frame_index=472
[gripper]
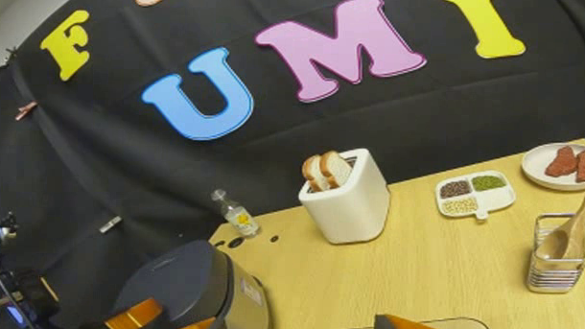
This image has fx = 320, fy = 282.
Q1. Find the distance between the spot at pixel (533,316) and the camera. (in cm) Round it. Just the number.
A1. 27

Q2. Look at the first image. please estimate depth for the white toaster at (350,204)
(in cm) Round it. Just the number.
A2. 58

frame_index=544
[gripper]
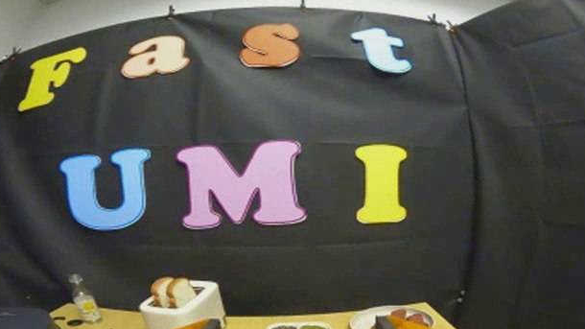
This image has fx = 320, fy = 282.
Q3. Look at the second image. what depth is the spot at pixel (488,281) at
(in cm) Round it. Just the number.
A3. 85

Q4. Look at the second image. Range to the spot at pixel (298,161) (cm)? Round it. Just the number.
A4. 90

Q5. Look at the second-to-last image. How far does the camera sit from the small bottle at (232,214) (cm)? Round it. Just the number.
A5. 89

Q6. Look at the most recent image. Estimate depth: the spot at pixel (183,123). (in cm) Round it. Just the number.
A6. 89

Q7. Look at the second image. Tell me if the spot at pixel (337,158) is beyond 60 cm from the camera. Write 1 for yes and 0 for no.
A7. 1

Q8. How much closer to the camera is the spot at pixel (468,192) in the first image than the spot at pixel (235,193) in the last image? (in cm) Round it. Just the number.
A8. 29

